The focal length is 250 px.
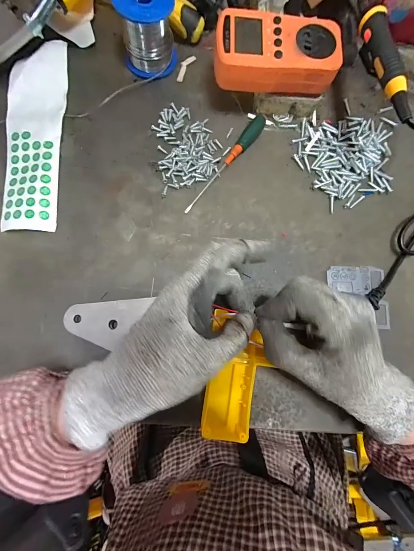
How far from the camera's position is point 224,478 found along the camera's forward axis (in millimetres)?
276

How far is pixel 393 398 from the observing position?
19.4 cm

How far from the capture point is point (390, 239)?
300mm

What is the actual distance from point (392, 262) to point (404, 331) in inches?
3.18

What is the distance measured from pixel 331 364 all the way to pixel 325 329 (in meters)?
0.032

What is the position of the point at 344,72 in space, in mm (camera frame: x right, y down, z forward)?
(187, -276, 337)

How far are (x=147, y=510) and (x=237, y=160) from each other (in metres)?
0.398

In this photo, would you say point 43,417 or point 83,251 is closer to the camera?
point 43,417

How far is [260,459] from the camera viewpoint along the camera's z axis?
1.103 feet

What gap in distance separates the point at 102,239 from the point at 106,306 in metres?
0.075

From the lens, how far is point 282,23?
0.252m

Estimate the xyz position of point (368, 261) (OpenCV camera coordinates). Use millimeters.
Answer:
(192, -16, 296)

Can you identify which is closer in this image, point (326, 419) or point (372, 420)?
point (372, 420)

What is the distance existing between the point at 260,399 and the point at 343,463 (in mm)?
269

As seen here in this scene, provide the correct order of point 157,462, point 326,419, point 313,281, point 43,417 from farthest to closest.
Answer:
point 157,462
point 326,419
point 313,281
point 43,417

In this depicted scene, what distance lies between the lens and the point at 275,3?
281mm

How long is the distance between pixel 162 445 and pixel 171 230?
1.150 ft

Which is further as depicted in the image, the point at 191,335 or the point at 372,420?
the point at 372,420

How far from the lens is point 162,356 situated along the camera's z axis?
154 mm

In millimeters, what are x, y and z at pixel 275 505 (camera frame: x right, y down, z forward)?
(62, 211, 228)

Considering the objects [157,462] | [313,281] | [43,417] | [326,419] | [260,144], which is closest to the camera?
[43,417]

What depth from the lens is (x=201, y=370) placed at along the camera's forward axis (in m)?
0.158

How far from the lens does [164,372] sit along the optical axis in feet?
0.500
